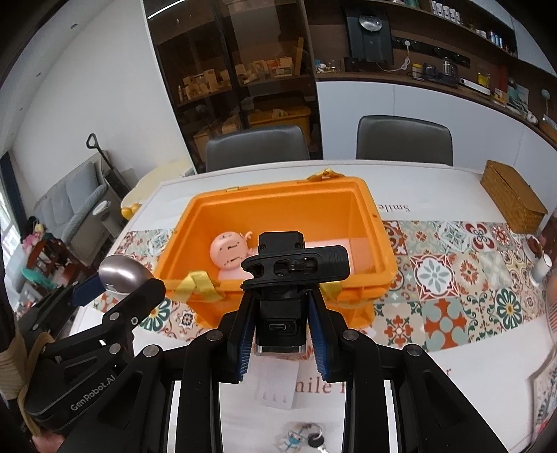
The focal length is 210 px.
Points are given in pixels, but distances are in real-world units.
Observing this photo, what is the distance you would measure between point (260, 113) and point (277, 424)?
148.2 centimetres

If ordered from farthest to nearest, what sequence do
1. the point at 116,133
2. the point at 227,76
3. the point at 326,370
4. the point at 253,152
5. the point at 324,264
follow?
the point at 116,133, the point at 227,76, the point at 253,152, the point at 324,264, the point at 326,370

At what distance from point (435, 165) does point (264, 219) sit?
0.634 meters

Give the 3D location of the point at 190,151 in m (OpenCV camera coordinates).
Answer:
(-0.602, -0.584, 1.233)

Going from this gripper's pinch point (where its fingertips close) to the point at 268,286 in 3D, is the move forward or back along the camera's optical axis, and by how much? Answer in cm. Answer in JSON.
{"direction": "back", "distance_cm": 3.1}

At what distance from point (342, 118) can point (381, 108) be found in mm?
215

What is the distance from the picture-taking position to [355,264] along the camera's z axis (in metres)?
0.348

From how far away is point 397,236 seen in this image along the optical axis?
40.5 centimetres

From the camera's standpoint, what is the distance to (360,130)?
2.024 ft

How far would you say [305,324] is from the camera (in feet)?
0.330

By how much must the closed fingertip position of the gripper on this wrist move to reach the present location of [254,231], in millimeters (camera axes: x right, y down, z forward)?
(-52, -52, 265)

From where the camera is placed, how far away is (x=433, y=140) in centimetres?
55.1

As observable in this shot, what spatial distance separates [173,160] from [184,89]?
29.84 inches

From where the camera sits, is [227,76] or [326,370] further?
[227,76]

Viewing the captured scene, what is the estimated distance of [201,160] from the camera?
134.1 cm

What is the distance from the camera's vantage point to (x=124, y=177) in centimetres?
169.9

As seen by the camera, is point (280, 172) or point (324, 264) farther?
point (280, 172)

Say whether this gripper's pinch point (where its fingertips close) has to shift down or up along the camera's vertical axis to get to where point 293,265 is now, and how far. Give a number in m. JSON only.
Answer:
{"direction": "up", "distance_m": 0.026}

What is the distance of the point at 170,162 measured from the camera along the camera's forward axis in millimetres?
1631

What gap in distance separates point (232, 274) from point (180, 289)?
17.4 cm

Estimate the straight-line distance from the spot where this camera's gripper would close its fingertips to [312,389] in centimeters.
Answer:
21.3

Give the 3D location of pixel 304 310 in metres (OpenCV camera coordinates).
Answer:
(0.011, 0.035, 0.103)

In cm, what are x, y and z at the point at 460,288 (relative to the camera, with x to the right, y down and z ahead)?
(33.5, 9.0, 29.3)

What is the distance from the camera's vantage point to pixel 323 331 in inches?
3.04

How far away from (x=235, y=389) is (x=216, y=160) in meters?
0.719

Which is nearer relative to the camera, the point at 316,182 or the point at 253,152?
the point at 316,182

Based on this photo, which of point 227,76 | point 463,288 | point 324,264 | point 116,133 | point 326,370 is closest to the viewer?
point 326,370
